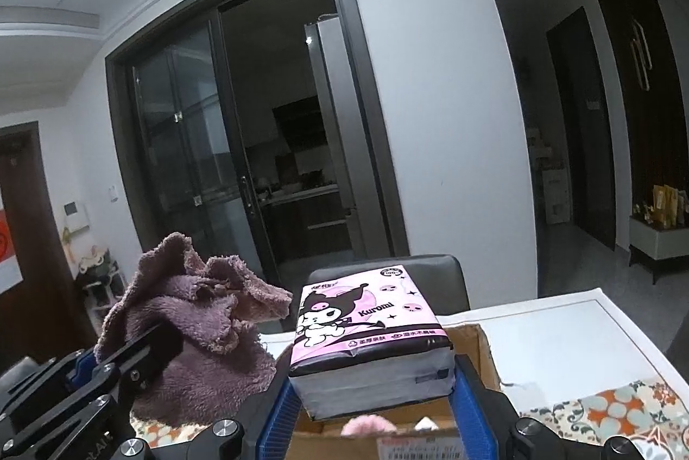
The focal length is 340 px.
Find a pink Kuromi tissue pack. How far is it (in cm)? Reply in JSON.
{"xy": [371, 347], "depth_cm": 9.5}
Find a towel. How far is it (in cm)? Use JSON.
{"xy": [214, 300], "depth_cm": 15.0}
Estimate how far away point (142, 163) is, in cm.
159.6
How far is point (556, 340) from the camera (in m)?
0.512
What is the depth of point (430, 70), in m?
1.187
